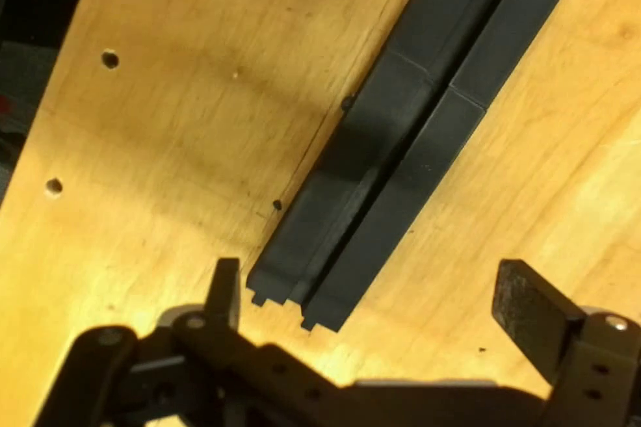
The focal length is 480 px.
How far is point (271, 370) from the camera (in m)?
0.09
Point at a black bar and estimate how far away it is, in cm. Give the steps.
Pixel: (339, 286)
Edge pixels: (417, 135), (454, 159)
Span in pixels = √((454 - 417)² + (159 - 135)²) = 44 px
Real span ≈ 2.6 cm
Distance from the camera = focal length × real span / span in pixels = 480 × 2.6 / 44 = 28.4 cm
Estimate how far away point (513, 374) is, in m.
0.32
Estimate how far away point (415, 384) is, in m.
0.10
